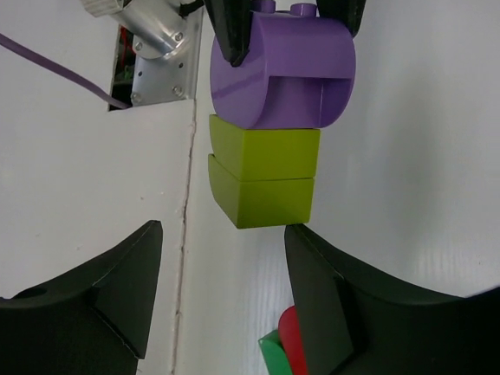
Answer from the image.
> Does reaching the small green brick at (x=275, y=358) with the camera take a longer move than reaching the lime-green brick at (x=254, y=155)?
yes
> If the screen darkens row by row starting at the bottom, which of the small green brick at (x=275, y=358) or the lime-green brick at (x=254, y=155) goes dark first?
the small green brick
